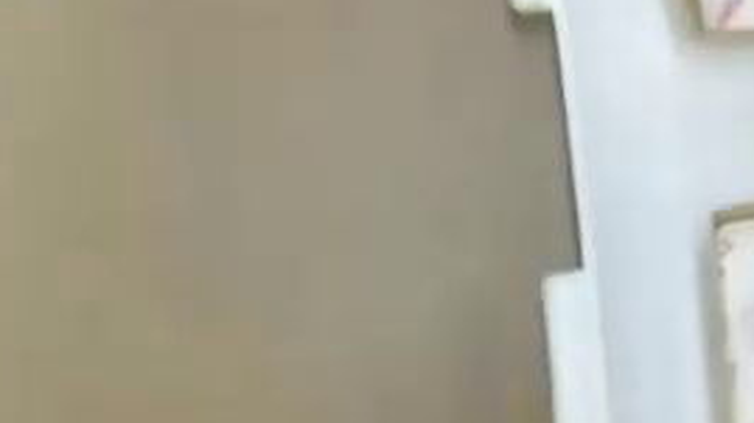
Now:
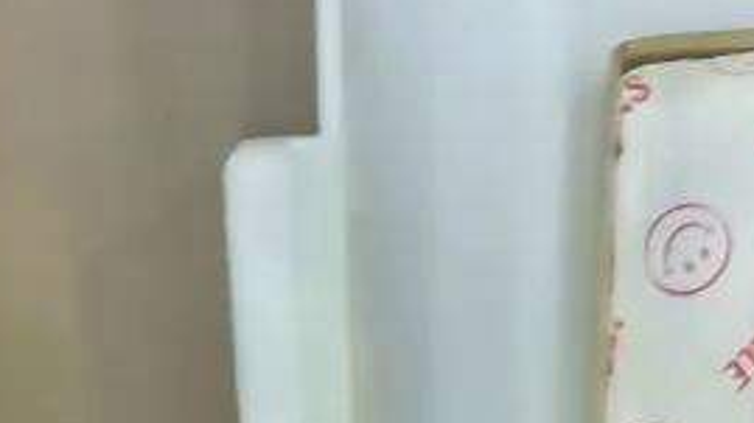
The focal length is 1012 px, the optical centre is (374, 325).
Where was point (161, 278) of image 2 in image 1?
[502, 360]
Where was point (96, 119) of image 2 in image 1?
[468, 278]
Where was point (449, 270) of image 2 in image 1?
[648, 342]
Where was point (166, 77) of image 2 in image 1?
[503, 256]
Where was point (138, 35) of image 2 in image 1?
[489, 236]
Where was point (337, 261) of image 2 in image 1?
[598, 328]
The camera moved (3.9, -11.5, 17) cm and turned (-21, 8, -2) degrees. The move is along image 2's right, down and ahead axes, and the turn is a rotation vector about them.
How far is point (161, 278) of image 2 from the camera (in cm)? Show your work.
In image 1: (502, 360)
Lens distortion: small
Without the rotation = (502, 360) rotated by (21, -8, 2) degrees = (367, -21)
Disparity in y = -21 - 278 = -299 px
Pixels from centre = -21 - 325 = -346 px
Depth = (focal length * move down - pixels from centre * move ahead) / disparity = (1012 * (-11.5) - (-346) * 17) / (-299) = (-11638 - (-5882)) / (-299) = -5756 / (-299) = 19.3 cm
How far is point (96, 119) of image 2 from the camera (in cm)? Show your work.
In image 1: (468, 278)
Lens distortion: too large to triangulate
Estimated depth ≈ 18.3 cm
